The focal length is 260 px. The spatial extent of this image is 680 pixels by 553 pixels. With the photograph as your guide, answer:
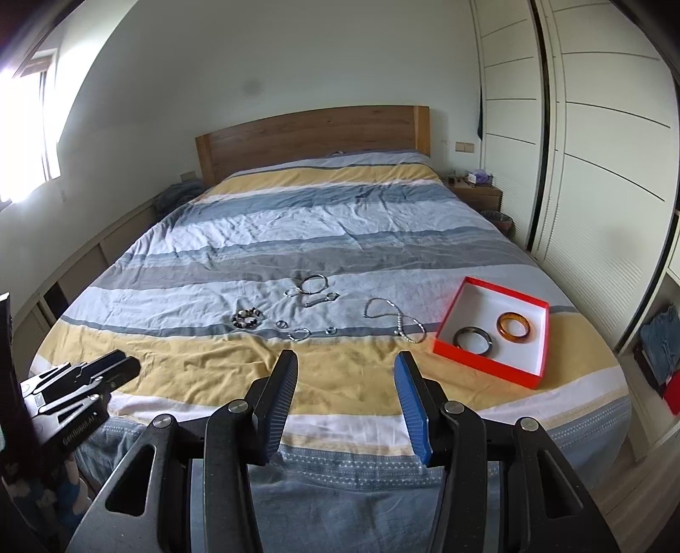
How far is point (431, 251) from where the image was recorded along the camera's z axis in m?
0.719

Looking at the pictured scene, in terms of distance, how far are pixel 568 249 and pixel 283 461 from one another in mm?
1542

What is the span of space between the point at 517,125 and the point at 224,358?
1982 mm

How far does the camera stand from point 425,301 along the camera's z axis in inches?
21.21

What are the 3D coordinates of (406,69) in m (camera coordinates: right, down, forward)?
(0.464, -1.678, 1.433)

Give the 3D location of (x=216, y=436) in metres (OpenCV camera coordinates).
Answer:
(-0.036, 0.041, 0.059)

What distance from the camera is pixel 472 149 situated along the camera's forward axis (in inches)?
70.35

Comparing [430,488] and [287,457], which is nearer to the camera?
[430,488]

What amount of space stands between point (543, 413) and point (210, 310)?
0.708 meters

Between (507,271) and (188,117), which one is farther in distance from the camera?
(188,117)

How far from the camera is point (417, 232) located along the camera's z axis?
837 millimetres

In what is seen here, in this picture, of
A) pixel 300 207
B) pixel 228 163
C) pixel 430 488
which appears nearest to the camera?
pixel 430 488

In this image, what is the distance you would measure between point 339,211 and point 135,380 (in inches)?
36.86

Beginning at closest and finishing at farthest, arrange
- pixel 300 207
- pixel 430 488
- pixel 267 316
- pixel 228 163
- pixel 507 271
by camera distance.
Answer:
1. pixel 430 488
2. pixel 267 316
3. pixel 507 271
4. pixel 300 207
5. pixel 228 163

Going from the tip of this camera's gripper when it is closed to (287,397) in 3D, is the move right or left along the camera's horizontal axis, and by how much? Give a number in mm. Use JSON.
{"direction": "left", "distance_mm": 22}

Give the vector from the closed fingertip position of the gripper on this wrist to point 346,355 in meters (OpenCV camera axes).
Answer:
(0.000, 0.078, 0.319)

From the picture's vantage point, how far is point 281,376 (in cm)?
9.0

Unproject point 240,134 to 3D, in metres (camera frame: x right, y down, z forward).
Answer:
(-0.825, -1.215, 1.675)

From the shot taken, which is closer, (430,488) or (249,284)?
(430,488)

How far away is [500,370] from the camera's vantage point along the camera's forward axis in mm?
359

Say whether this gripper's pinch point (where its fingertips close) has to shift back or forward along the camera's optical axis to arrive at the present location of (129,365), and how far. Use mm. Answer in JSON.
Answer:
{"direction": "forward", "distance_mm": 30}

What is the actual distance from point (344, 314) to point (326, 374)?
15.1 cm

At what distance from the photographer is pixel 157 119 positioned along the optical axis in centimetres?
148.6

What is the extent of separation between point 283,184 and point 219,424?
5.248 ft

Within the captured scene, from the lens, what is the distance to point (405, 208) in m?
1.049

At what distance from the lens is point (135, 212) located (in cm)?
151.8

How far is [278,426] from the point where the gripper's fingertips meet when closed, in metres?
0.061
